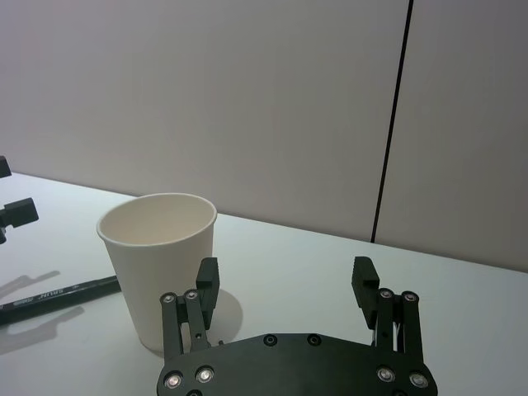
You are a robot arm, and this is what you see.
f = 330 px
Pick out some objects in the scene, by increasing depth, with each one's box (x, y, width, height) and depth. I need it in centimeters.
white paper cup: [97, 193, 120, 158]; 21.6 cm
black marker pen: [0, 276, 120, 50]; 29.9 cm

